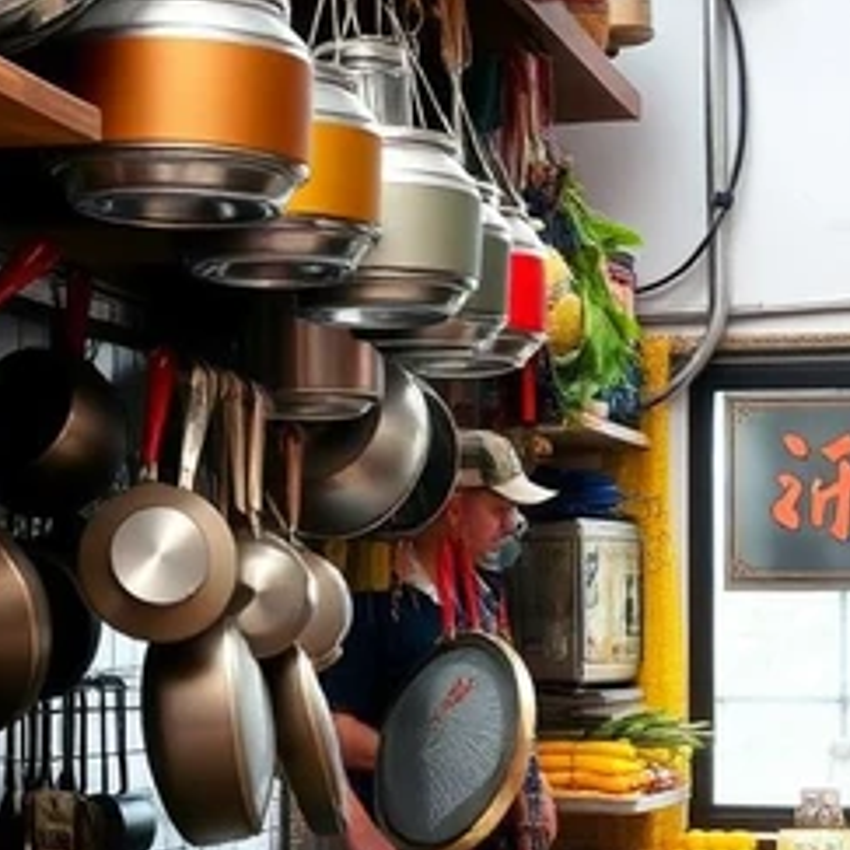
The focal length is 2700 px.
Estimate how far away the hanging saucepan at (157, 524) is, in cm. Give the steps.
Endpoints: (160, 354), (160, 646)
Real span ≈ 36.9 cm
Apparent span = 646 − 354 = 292 px
Distance from the camera = focal length × real span ÷ apparent span = 2700 × 36.9 ÷ 292 = 341.2 cm
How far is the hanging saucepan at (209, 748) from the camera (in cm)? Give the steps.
Endpoints: (192, 639), (229, 846)
Real span ≈ 27.7 cm
Apparent span = √((229 − 192)² + (846 − 639)²) = 210 px
Distance from the camera = focal length × real span ÷ apparent span = 2700 × 27.7 ÷ 210 = 356.1 cm
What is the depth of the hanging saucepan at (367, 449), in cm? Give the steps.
Endpoints: (299, 521), (429, 415)
Real span ≈ 26.8 cm
Apparent span = √((429 − 299)² + (521 − 415)²) = 168 px
Distance from the camera = focal length × real span ÷ apparent span = 2700 × 26.8 ÷ 168 = 430.7 cm
